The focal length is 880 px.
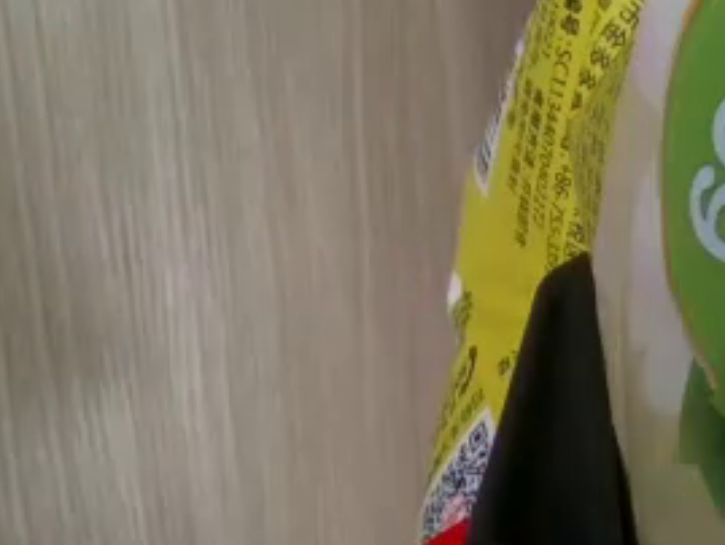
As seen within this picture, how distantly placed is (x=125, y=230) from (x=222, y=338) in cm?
5.7

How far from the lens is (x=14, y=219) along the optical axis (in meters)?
0.338

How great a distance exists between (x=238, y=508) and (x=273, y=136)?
0.519 feet

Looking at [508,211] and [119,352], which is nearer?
[508,211]

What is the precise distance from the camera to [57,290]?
0.346 metres

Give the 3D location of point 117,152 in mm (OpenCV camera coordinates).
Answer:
(-88, -44, 358)

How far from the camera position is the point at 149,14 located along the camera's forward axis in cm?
36.4

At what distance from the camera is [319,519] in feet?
1.335

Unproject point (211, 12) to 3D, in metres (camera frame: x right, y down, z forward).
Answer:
(-0.057, -0.103, 0.379)

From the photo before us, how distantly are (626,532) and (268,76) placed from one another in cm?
34.0

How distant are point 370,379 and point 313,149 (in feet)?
0.354

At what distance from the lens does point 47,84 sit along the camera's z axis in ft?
1.129

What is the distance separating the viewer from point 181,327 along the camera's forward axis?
371mm

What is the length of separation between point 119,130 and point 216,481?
0.143 metres

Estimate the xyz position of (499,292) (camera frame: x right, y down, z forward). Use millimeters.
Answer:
(22, 3, 140)

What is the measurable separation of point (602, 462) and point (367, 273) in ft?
1.133

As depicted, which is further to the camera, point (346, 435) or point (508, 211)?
point (346, 435)

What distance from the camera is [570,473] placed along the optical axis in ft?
0.259

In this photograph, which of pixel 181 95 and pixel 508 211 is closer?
pixel 508 211

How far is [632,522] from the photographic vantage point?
74mm

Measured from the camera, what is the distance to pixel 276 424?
1.295 feet
